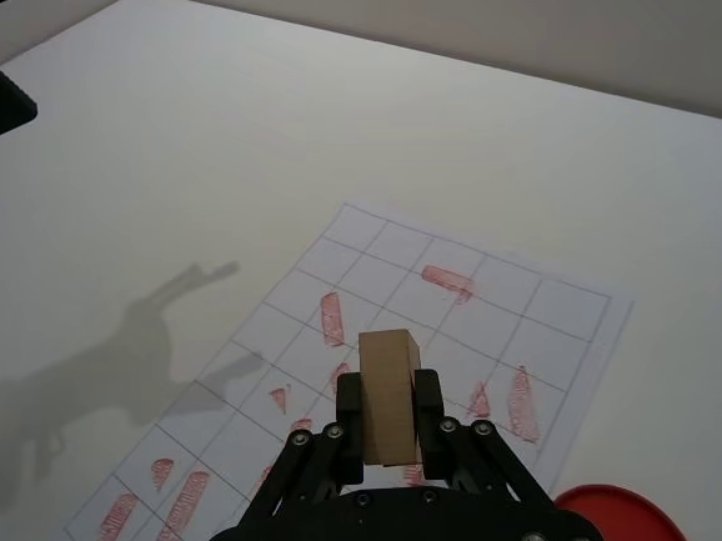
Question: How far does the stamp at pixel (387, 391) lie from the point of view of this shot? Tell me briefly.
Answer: About 16.7 cm from the camera.

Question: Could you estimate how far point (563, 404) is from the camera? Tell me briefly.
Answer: Roughly 25.2 cm.

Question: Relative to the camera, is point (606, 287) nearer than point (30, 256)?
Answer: yep

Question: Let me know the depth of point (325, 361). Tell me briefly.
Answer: Roughly 29.7 cm from the viewpoint.

